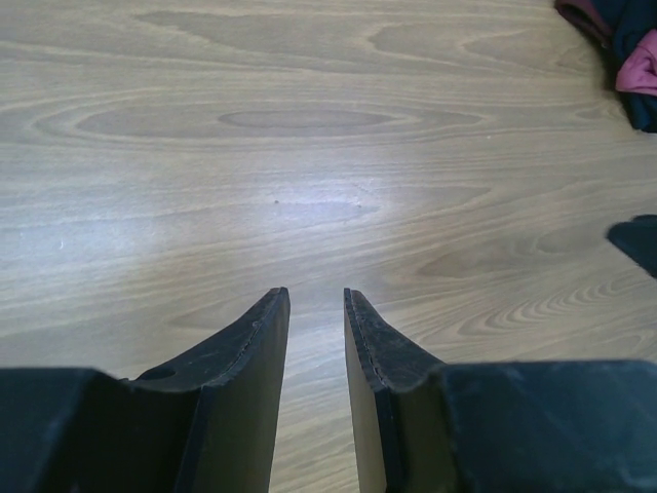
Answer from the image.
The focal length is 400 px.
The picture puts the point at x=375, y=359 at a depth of 3.2 inches.
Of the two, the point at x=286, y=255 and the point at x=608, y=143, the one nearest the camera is the point at x=286, y=255.
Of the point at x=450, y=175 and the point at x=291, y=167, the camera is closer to the point at x=291, y=167.
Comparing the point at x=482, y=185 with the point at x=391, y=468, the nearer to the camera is the point at x=391, y=468.
